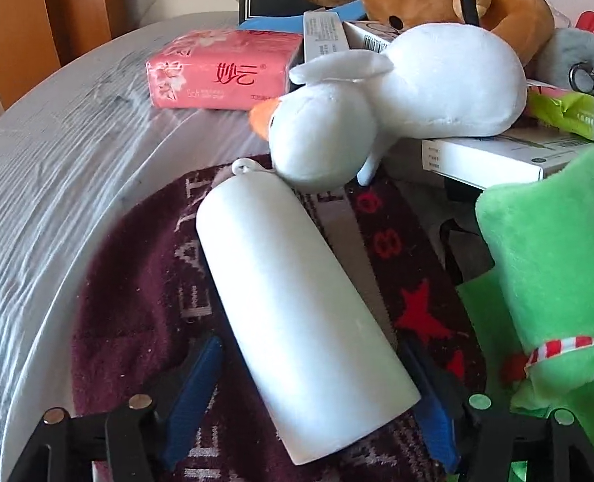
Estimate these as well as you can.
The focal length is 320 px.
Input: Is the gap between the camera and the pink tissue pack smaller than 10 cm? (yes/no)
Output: No.
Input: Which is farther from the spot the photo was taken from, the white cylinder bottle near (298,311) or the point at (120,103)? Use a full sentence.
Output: Looking at the white cylinder bottle near (298,311) and the point at (120,103), the one further back is the point at (120,103).
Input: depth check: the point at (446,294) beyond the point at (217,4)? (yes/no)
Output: No.
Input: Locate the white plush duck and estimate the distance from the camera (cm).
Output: (390,101), 11.8 cm
